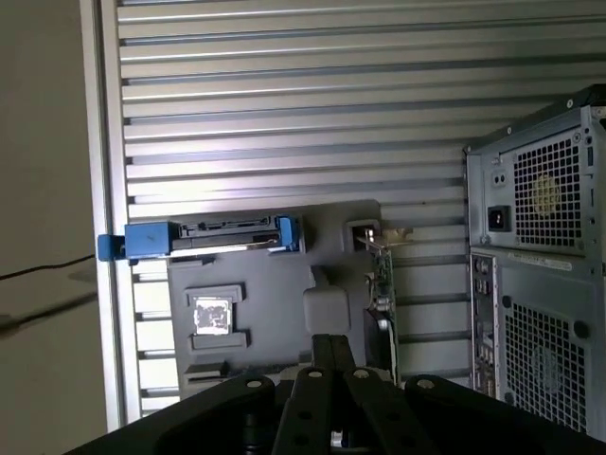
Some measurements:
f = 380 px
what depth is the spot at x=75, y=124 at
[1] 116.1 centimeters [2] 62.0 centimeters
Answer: 1
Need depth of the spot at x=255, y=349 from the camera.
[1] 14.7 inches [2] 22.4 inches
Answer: 1
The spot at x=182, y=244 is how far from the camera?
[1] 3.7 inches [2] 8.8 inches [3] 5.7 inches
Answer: 2
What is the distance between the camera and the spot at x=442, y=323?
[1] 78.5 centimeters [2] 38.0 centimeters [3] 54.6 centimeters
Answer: 2
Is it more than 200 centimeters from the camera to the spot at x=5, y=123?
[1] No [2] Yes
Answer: 1
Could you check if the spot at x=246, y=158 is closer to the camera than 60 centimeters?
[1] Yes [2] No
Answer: 1
